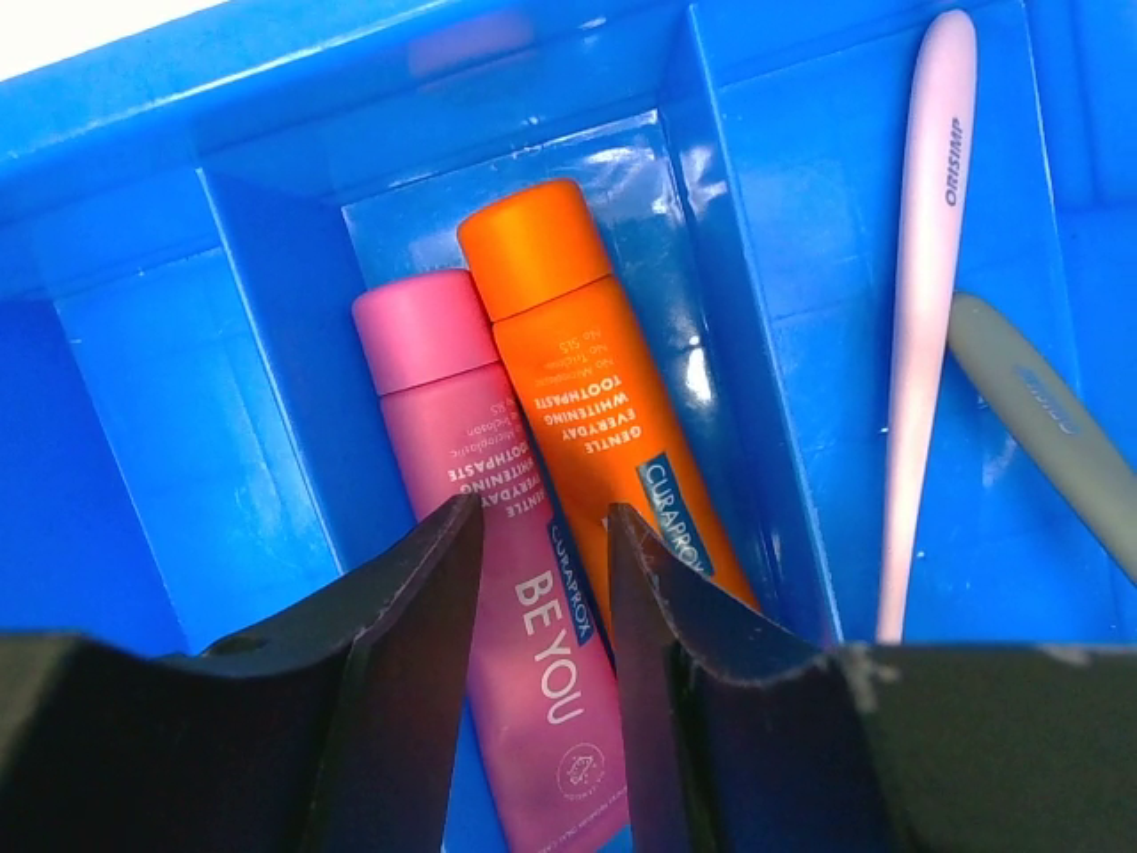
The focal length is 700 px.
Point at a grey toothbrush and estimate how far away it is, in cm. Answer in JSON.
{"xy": [1033, 400], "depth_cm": 14.8}
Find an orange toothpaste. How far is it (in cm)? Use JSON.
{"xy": [574, 350], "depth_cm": 14.7}
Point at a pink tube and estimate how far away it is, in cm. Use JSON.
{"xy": [542, 683], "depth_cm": 16.4}
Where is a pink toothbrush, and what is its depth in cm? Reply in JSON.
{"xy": [942, 111], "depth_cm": 15.2}
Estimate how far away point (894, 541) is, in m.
0.171
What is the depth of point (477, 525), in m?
0.142
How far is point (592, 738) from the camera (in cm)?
17.3
